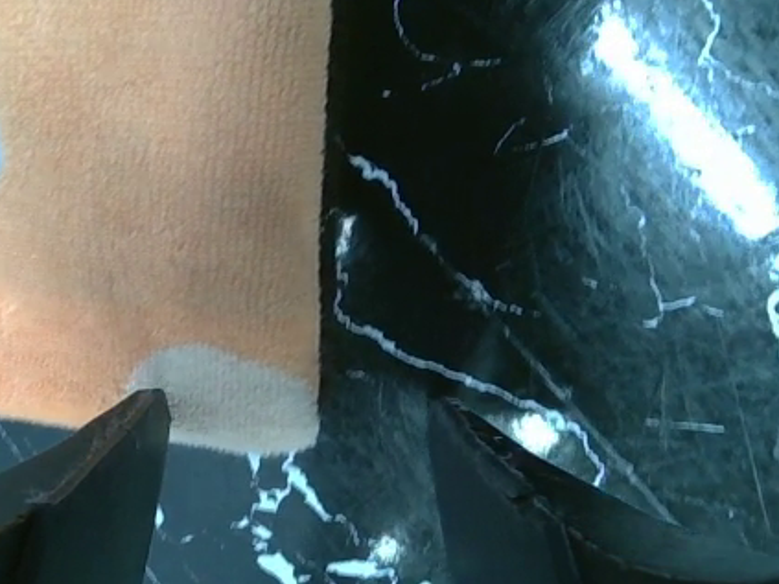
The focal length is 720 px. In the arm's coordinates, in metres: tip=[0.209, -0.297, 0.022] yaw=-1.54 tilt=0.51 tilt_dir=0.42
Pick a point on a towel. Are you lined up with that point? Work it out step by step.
Towel: pixel (19, 105)
Spot straight below the gripper: (305, 399)
Gap right in the image ~ -0.054 m
Gap up in the image ~ 0.062 m
Image right, in the arm's axes = (cos(yaw), sin(yaw)) = (cos(-1.54), sin(-1.54)) = (0.031, -1.000)
Image up, in the arm's axes = (-sin(yaw), cos(yaw)) = (1.000, 0.031)
Move = gap right * image right + gap up * image up = -0.054 * (0.031, -1.000) + 0.062 * (1.000, 0.031) = (0.060, 0.056) m
Target = tip + move = (0.209, -0.297) + (0.060, 0.056) = (0.269, -0.241) m
Distance to move = sqrt(0.060**2 + 0.056**2) = 0.082 m
Lined up (within 0.02 m)? 0.082 >= 0.02, so no
